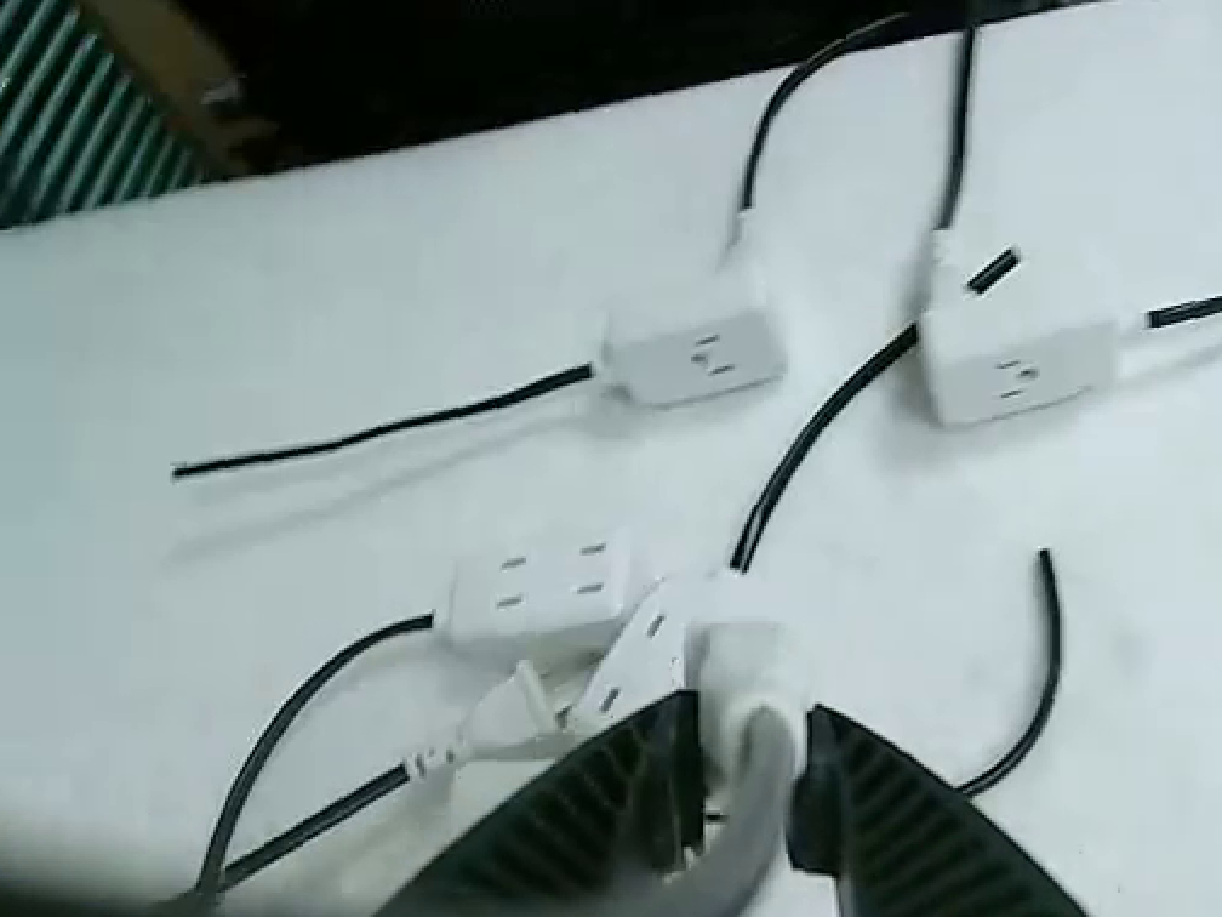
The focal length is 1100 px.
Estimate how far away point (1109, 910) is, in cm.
23.3
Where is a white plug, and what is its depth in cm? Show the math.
Location: (689, 340)
Edges: (607, 338), (764, 296)
Apparent size = sqrt((764 - 607)^2 + (338 - 296)^2) = 163 px
Physical size: about 4.6 cm
Distance = focal length * physical size / apparent size = 1100 * 4.6 / 163 = 31.0 cm
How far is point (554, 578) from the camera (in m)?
0.283
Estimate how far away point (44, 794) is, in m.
0.325
